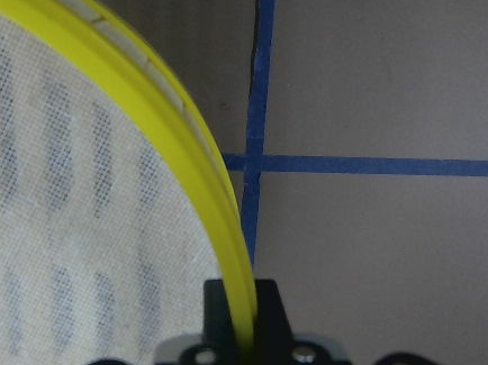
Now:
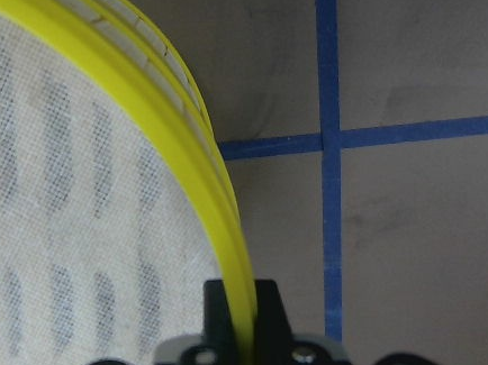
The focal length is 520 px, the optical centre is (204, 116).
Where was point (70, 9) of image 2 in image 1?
moved
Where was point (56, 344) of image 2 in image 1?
moved
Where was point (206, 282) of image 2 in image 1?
moved
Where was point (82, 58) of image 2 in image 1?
moved
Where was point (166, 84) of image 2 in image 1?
moved
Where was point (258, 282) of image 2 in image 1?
on the gripper
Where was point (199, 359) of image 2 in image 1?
on the gripper
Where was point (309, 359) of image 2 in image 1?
on the gripper
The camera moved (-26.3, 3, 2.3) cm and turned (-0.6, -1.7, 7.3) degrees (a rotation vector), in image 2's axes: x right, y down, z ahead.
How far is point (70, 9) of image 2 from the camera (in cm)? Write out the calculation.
Match in image 1: it moved, so can't triangulate
Depth by eye ≈ 12.4 cm
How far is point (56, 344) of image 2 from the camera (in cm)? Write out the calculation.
Match in image 1: it moved, so can't triangulate
Depth by eye ≈ 17.7 cm
